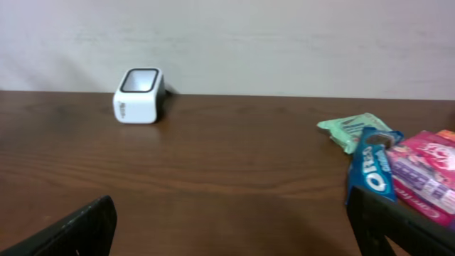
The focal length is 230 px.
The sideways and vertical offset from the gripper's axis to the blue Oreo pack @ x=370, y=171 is 0.20m right and 0.11m down.
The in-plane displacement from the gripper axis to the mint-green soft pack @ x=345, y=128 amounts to 0.21m right and 0.10m down.
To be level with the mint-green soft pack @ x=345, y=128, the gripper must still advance 0.31m.
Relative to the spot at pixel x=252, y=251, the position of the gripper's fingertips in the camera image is higher.
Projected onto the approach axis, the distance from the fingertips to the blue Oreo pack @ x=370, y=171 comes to 0.19m.
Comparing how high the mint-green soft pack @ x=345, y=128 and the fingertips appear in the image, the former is higher.
